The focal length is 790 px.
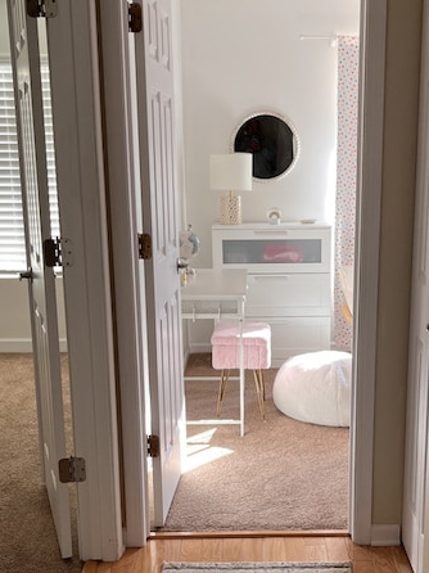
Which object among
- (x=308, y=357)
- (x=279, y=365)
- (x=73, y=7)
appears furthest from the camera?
(x=279, y=365)

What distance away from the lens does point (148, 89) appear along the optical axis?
2.92 metres

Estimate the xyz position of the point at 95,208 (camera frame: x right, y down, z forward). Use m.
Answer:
(-0.38, -0.24, 2.61)

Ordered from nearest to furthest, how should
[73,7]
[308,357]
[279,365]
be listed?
[73,7], [308,357], [279,365]

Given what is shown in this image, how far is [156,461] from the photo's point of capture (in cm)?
300

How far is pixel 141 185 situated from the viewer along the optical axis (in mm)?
2881

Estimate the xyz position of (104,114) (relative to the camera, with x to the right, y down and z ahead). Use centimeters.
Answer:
(-36, -56, 270)

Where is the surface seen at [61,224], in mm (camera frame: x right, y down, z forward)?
(-491, -196, 2624)

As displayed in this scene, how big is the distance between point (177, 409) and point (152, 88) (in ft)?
4.44

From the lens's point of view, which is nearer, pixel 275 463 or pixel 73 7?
pixel 73 7

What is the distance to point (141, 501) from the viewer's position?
289 centimetres

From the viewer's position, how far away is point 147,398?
2.96m

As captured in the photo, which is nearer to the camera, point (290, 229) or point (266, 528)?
point (266, 528)

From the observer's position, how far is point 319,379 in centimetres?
434

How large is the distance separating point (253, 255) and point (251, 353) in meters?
1.22

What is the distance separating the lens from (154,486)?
3051mm

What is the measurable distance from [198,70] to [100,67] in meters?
2.98

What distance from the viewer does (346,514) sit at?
3113mm

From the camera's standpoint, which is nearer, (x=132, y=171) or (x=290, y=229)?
(x=132, y=171)

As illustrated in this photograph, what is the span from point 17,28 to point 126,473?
5.27ft

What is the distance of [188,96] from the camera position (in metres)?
5.57

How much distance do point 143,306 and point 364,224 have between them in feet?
2.74

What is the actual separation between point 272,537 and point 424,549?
2.74 feet
